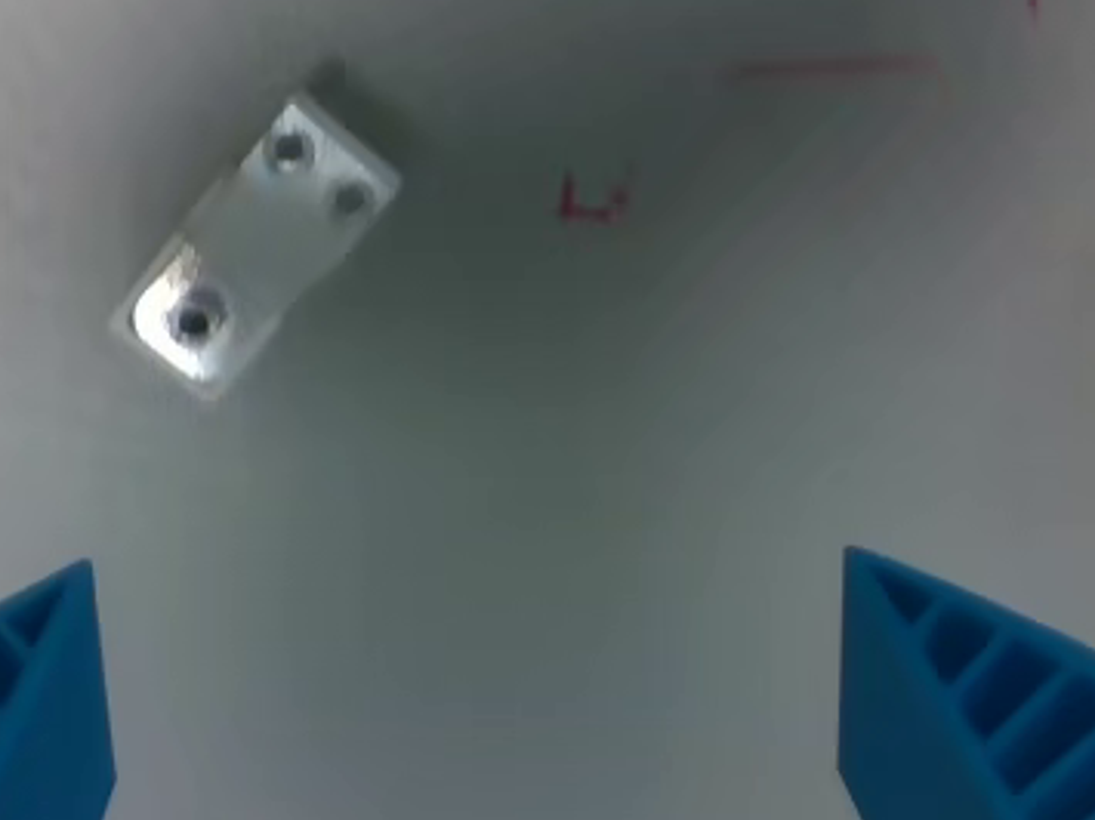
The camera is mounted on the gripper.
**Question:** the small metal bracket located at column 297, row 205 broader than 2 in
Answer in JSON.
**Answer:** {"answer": false}

